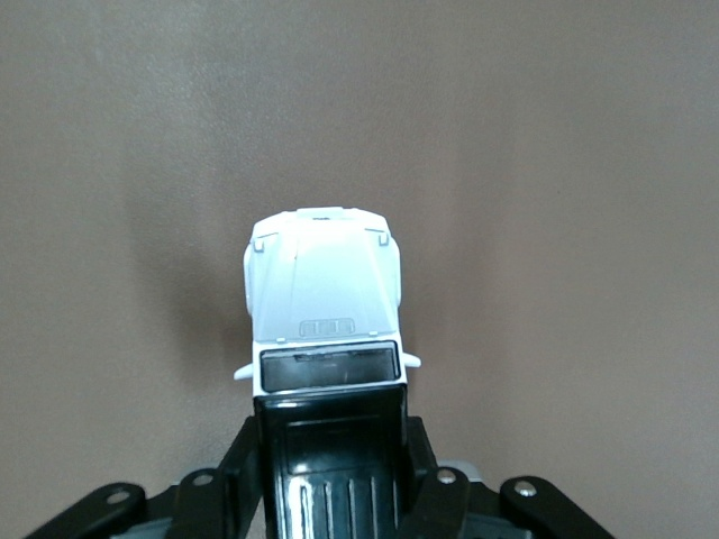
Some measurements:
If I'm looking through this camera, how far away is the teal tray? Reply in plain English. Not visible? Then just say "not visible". not visible
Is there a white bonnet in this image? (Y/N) Y
